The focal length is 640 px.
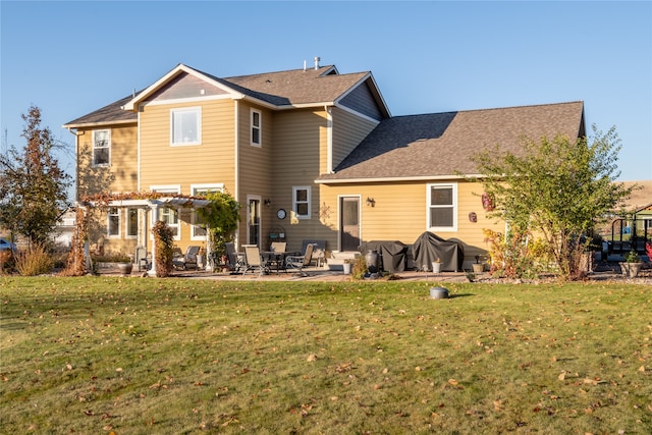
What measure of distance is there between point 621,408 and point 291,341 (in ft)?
14.9

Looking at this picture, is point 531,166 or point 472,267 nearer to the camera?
point 531,166

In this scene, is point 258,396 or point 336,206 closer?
point 258,396

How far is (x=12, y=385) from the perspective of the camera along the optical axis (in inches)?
314

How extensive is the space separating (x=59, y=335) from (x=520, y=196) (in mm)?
11474

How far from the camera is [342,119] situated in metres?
24.0

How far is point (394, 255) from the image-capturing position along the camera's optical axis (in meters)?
19.7

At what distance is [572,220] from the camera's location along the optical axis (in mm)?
16141

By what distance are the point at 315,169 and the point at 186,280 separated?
7655 mm

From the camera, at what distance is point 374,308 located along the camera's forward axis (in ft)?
39.5

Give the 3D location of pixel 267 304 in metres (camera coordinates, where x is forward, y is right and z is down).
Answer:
(12.72, -1.16, 1.72)

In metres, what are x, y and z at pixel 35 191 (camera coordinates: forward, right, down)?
(26.67, -12.11, -1.10)

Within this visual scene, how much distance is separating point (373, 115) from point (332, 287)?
1340 cm

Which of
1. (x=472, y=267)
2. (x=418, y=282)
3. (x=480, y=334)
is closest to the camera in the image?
(x=480, y=334)

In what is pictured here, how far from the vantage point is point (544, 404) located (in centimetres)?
655

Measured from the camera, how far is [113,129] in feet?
85.7

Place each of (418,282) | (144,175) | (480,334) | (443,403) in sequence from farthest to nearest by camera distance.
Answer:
(144,175) > (418,282) > (480,334) > (443,403)

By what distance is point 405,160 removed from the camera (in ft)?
73.7

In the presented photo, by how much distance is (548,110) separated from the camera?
2412 centimetres

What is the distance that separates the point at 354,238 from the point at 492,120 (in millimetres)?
7306

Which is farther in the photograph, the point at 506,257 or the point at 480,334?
the point at 506,257

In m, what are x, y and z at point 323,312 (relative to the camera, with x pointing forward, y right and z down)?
(11.65, -0.05, 1.72)

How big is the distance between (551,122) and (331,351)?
1711 centimetres
